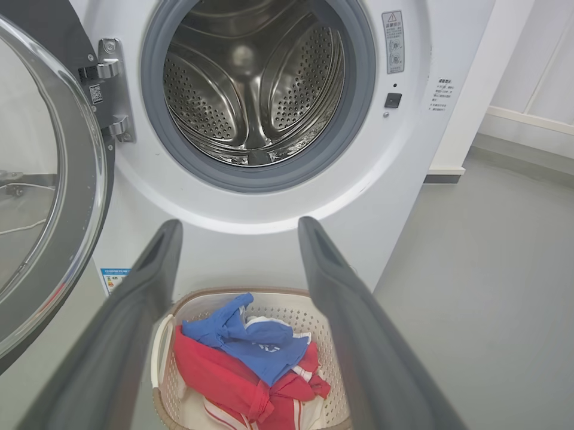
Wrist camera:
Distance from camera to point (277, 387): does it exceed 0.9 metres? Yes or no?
no
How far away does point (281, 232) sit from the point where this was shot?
0.560 metres
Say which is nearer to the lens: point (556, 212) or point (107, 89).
point (107, 89)
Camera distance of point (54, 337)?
0.563 metres
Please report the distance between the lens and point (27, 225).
0.279 metres
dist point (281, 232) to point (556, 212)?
1.266 metres
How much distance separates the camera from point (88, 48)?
0.309 metres
